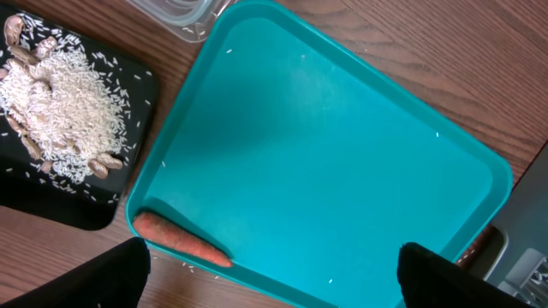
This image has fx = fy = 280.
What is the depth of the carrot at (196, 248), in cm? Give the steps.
Actual span ≈ 12.9 cm
Edges: (134, 218), (231, 266)
Span in pixels = √((231 − 134)² + (266 − 218)²) = 108 px
Depth = focal length × actual span / span in pixels = 280 × 12.9 / 108 = 33.4 cm
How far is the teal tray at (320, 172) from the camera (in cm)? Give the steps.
Actual span ≈ 30.0 cm
Edges: (246, 285), (384, 76)
Span in pixels = √((384 − 246)² + (285 − 76)²) = 250 px
Depth = focal length × actual span / span in pixels = 280 × 30.0 / 250 = 33.6 cm
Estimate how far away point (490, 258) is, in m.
0.369
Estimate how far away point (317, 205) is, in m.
0.346
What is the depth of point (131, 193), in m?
0.304
